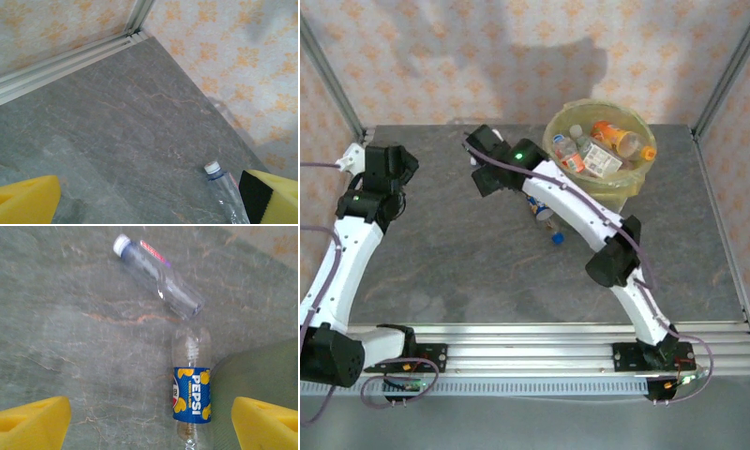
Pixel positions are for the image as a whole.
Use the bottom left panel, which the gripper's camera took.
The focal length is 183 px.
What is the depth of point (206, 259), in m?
0.375
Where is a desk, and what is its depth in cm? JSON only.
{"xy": [69, 343], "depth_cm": 29.2}
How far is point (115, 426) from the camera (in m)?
0.282
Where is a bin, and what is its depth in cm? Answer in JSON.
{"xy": [253, 366], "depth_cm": 23.7}
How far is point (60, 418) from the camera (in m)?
0.084
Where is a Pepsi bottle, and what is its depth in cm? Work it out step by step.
Pixel: (191, 394)
Opposite edges: (173, 387), (209, 387)
Size in pixels = 209 - 173 = 36 px
True size: about 5.3 cm
Distance from the camera = focal length * true size / size in pixels = 183 * 5.3 / 36 = 26.9 cm
